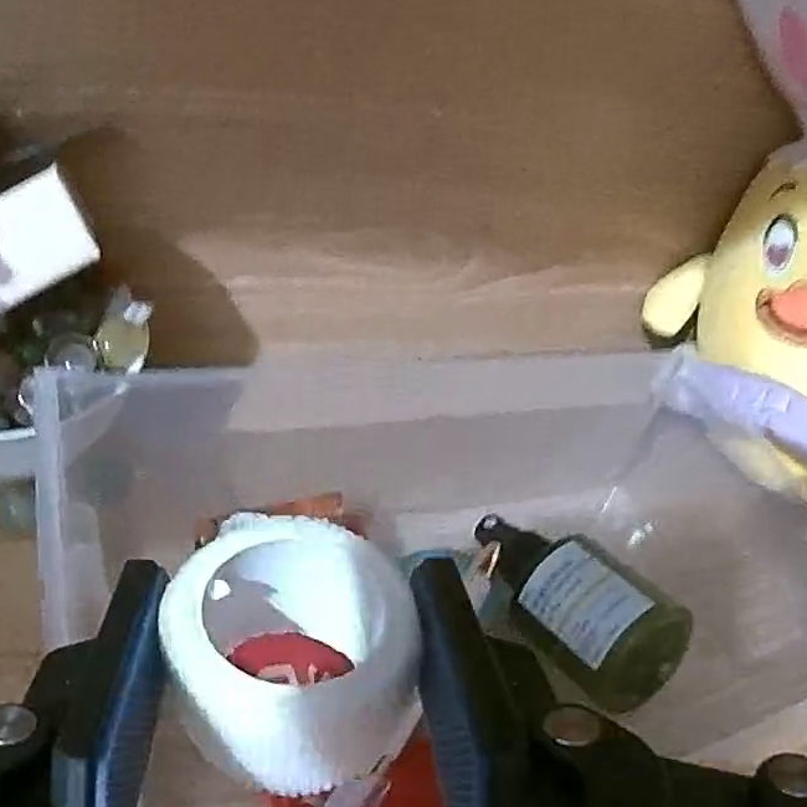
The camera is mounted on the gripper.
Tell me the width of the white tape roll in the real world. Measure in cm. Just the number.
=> 3.4
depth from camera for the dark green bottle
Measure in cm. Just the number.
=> 21.7
